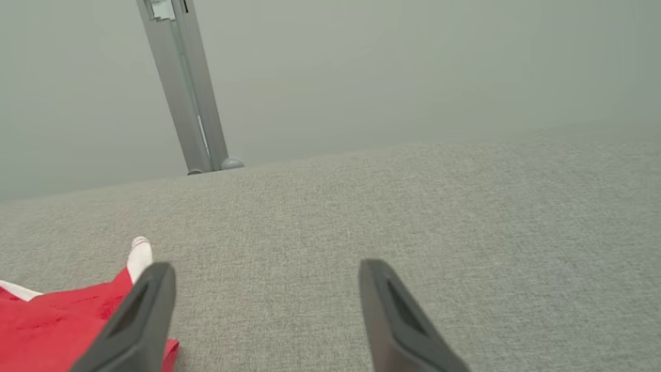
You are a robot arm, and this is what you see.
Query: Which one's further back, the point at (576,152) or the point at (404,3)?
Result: The point at (404,3).
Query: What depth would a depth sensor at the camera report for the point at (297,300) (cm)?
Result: 25.3 centimetres.
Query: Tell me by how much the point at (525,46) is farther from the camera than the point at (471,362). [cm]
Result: 49.3 centimetres.
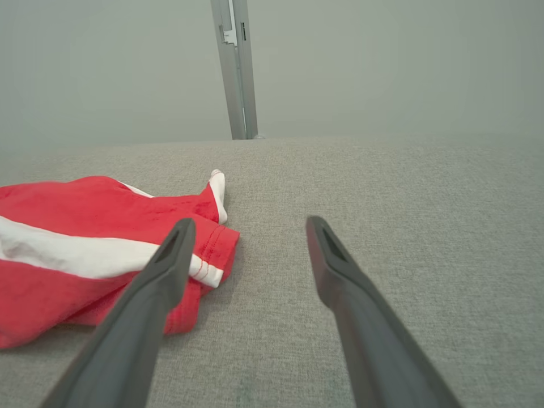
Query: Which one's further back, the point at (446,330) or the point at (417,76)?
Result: The point at (417,76).
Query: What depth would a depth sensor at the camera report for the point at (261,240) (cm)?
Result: 23.6 centimetres.
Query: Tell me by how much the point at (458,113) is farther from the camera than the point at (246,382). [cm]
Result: 51.9 centimetres.
